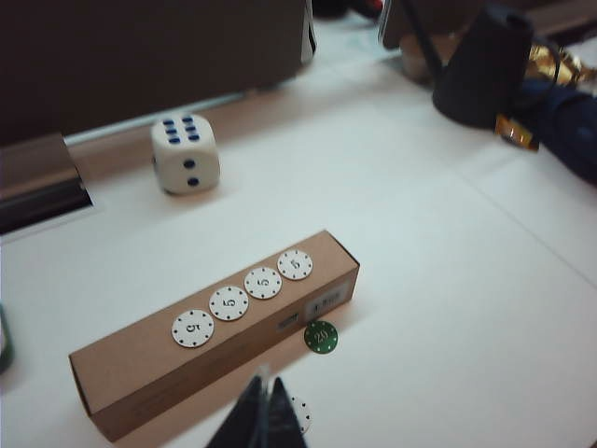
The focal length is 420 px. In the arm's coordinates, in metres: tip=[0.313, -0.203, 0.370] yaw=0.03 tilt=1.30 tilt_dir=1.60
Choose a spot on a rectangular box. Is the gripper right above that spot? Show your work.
Rectangular box: at (133, 373)
Spot straight below the gripper: below the image
Error right in the image ≈ -0.137 m
Error up in the image ≈ 0.130 m
Image right, in the arm's axes = (cos(yaw), sin(yaw)) = (cos(0.03), sin(0.03)) = (1.000, 0.030)
Image up, in the arm's axes = (-sin(yaw), cos(yaw)) = (-0.030, 1.000)
Move = error right × image right + error up × image up = -0.137 × (1.000, 0.030) + 0.130 × (-0.030, 1.000) = (-0.141, 0.126) m
New position = tip + move = (0.313, -0.203) + (-0.141, 0.126) = (0.172, -0.077) m
Length of the move = √((-0.141)² + 0.126²) = 0.189 m
Lined up (within 0.02 m)? 0.189 ≥ 0.02, so no
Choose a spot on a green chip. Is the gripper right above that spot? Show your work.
Green chip: at (320, 331)
Spot straight below the gripper: below the image
Error right in the image ≈ 0.031 m
Error up in the image ≈ 0.219 m
Image right, in the arm's axes = (cos(yaw), sin(yaw)) = (cos(0.03), sin(0.03)) = (1.000, 0.030)
Image up, in the arm's axes = (-sin(yaw), cos(yaw)) = (-0.030, 1.000)
Move = error right × image right + error up × image up = 0.031 × (1.000, 0.030) + 0.219 × (-0.030, 1.000) = (0.024, 0.220) m
New position = tip + move = (0.313, -0.203) + (0.024, 0.220) = (0.337, 0.017) m
Length of the move = √(0.024² + 0.220²) = 0.221 m
Lined up (within 0.02 m)? 0.221 ≥ 0.02, so no
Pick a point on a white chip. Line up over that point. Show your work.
White chip: at (193, 326)
Spot straight below the gripper: below the image
Error right in the image ≈ -0.095 m
Error up in the image ≈ 0.177 m
Image right, in the arm's axes = (cos(yaw), sin(yaw)) = (cos(0.03), sin(0.03)) = (1.000, 0.030)
Image up, in the arm's axes = (-sin(yaw), cos(yaw)) = (-0.030, 1.000)
Move = error right × image right + error up × image up = -0.095 × (1.000, 0.030) + 0.177 × (-0.030, 1.000) = (-0.100, 0.174) m
New position = tip + move = (0.313, -0.203) + (-0.100, 0.174) = (0.213, -0.029) m
Length of the move = √((-0.100)² + 0.174²) = 0.201 m
Lined up already (within 0.02 m)? 0.201 ≥ 0.02, so no
